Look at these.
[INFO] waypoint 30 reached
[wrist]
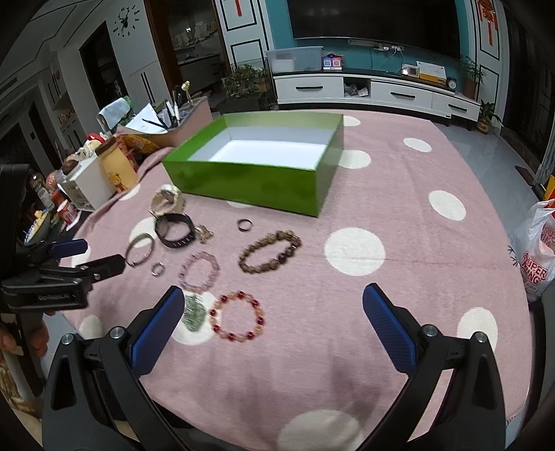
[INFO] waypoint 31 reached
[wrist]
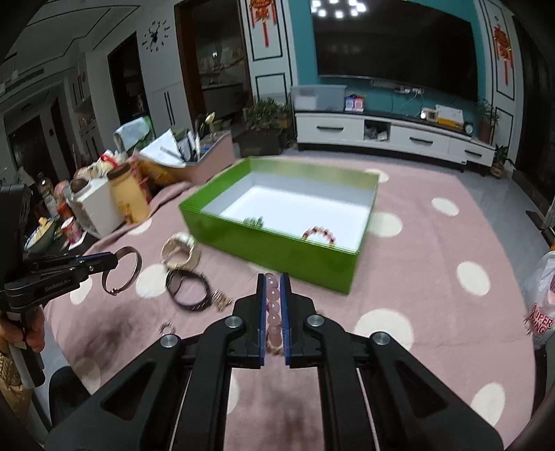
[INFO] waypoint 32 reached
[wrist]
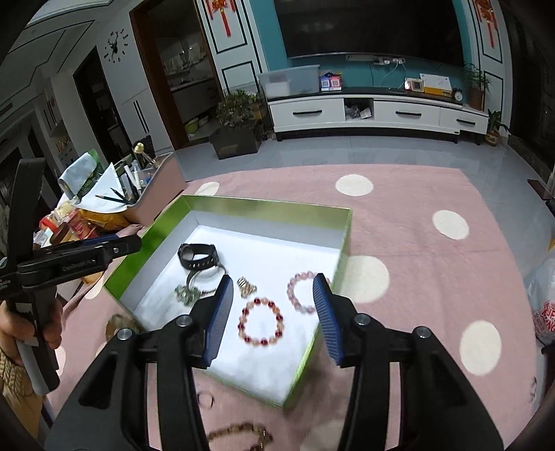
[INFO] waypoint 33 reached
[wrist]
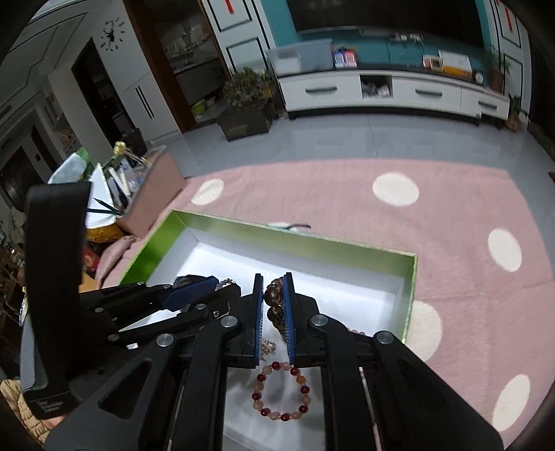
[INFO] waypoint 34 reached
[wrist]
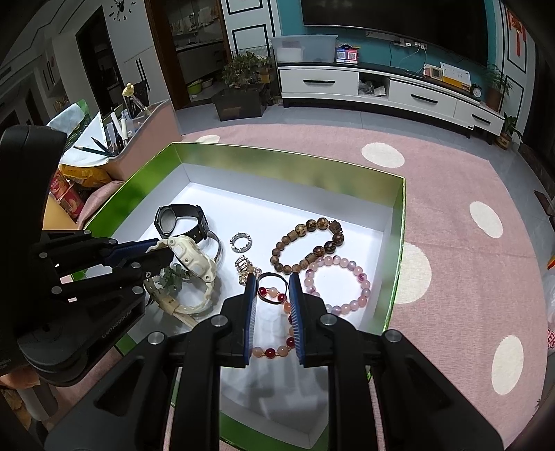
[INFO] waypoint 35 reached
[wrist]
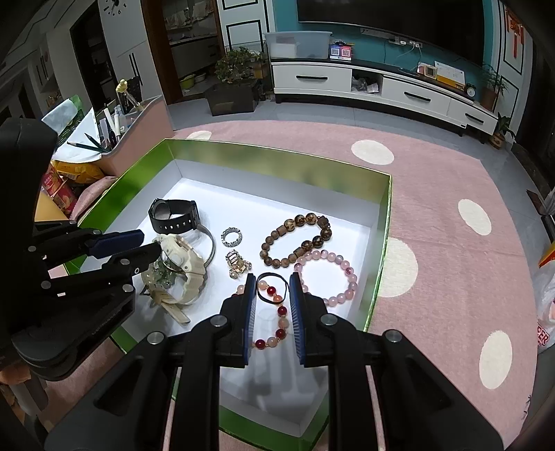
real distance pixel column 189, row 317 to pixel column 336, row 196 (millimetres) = 181
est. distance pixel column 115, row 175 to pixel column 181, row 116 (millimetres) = 1762
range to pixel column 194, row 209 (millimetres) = 213
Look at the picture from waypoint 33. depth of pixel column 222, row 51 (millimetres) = 1429
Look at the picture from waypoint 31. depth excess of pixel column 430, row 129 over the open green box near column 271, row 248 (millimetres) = 1077
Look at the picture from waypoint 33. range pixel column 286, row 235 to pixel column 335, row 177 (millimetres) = 182
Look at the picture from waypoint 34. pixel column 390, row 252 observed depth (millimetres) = 134
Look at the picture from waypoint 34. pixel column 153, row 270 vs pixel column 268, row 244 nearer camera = pixel column 153, row 270
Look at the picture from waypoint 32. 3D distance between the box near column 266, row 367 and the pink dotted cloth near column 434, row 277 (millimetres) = 229
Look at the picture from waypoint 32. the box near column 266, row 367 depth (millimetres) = 187
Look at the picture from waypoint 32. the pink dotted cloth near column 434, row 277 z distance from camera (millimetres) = 210
